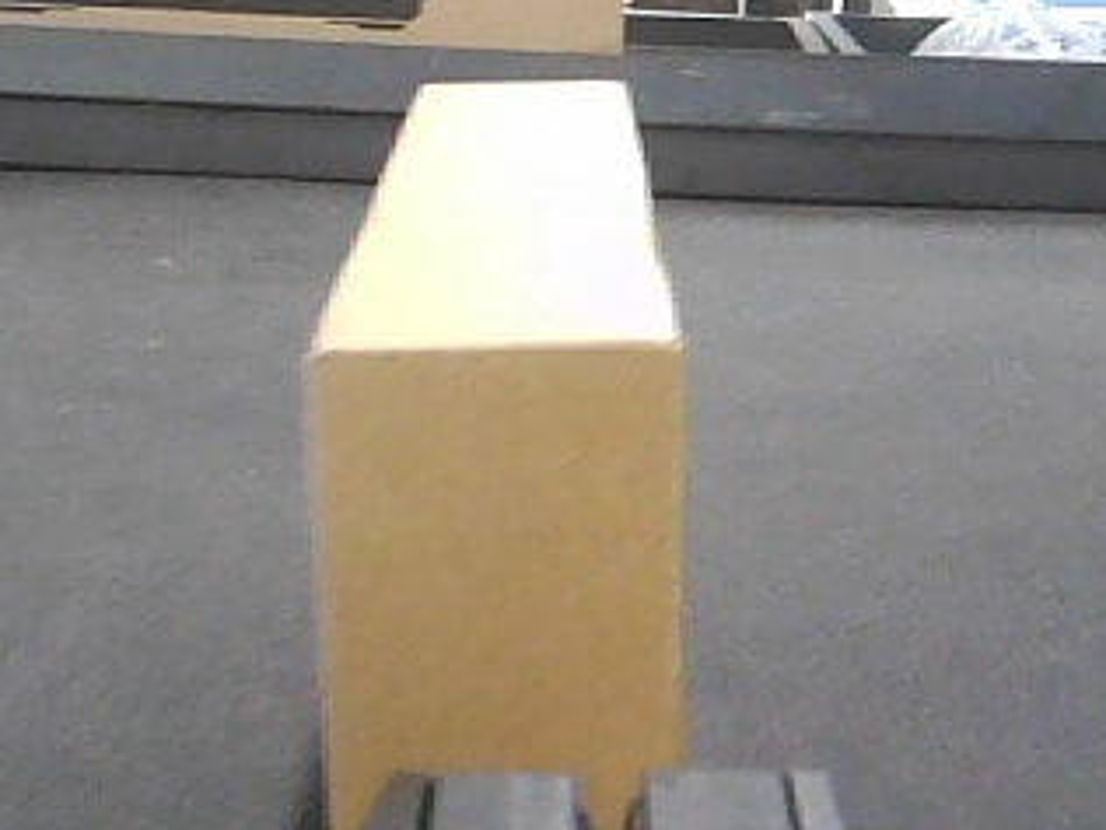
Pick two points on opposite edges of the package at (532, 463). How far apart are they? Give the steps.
Physical size ≈ 5.6 cm
Opposite edges: (310, 469), (685, 459)
Apparent size = √((685 − 310)² + (469 − 459)²) = 375 px
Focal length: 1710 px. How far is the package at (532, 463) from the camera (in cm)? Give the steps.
Depth = focal length × physical size / apparent size = 1710 × 5.6 / 375 = 25.5 cm
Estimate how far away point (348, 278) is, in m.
0.289
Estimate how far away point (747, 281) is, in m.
0.816
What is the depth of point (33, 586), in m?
0.496
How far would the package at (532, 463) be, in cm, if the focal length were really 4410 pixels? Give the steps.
Depth = focal length × physical size / apparent size = 4410 × 5.6 / 375 = 65.9 cm
